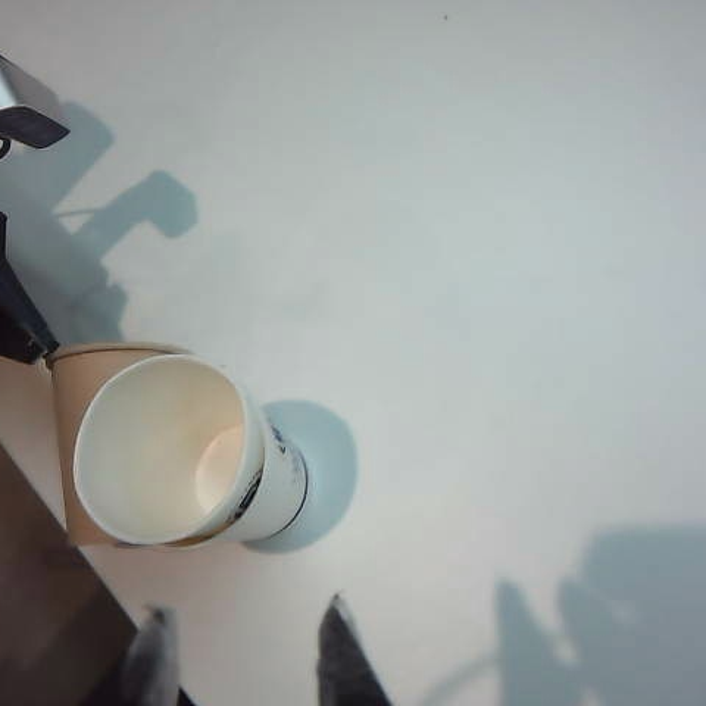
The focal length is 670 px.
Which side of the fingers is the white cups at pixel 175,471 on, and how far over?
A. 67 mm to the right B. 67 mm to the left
B. 67 mm to the left
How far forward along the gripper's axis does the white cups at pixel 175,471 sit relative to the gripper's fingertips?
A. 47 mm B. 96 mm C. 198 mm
C. 198 mm
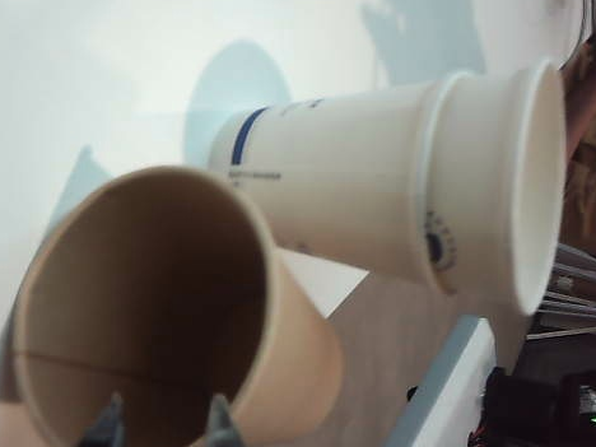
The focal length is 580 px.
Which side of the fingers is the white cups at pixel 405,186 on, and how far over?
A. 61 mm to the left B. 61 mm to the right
B. 61 mm to the right
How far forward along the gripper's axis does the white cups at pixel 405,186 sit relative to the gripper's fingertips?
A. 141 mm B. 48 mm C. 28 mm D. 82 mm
D. 82 mm
